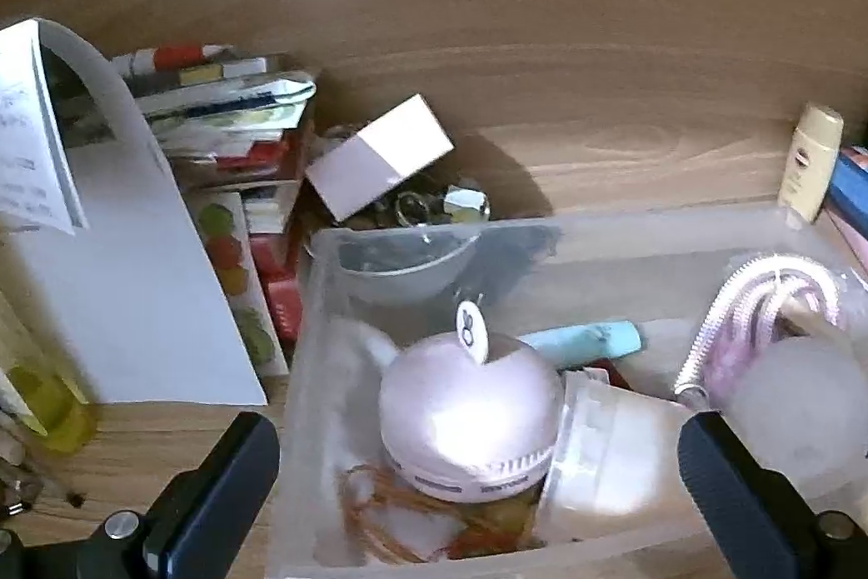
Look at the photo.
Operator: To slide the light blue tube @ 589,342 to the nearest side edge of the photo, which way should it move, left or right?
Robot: right
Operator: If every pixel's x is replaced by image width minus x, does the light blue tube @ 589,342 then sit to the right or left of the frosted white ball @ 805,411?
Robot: right
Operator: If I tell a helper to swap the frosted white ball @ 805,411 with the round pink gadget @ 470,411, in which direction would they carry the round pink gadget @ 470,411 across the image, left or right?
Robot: right
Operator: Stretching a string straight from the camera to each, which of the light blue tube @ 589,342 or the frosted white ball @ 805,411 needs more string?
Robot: the light blue tube
